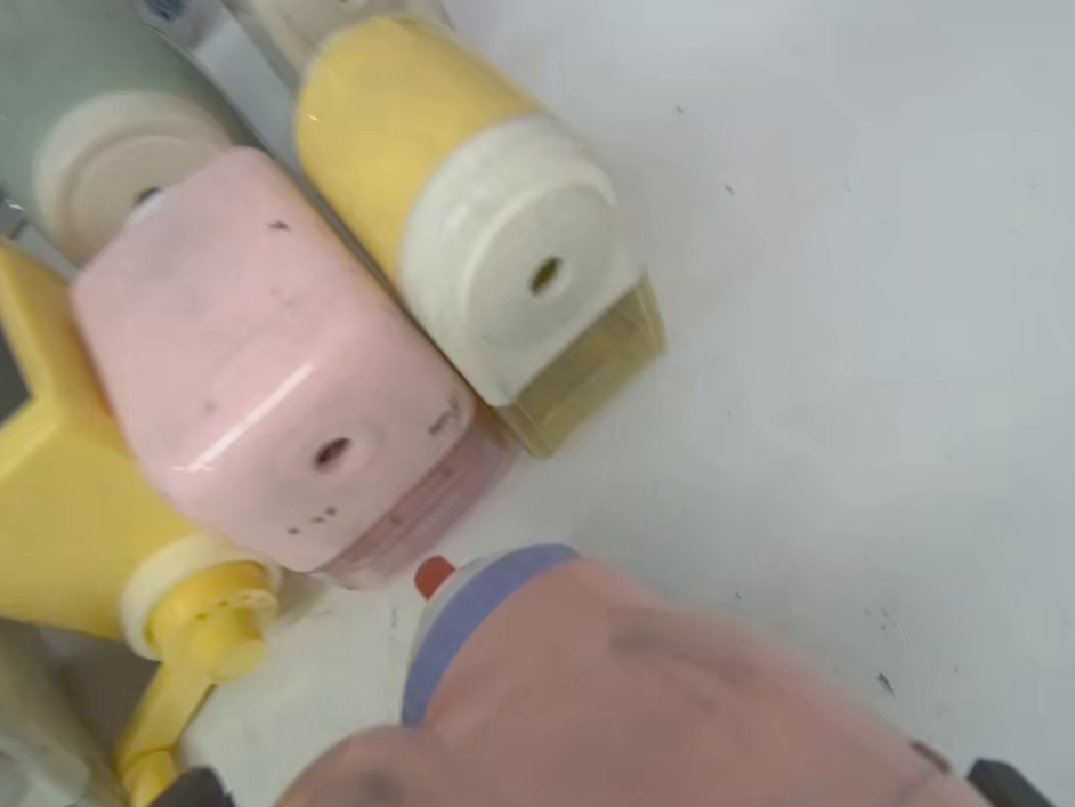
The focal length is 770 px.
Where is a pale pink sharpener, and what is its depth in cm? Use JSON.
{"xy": [255, 393], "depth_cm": 13.5}
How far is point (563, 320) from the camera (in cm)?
15.8
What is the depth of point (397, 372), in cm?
14.6
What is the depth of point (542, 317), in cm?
15.2
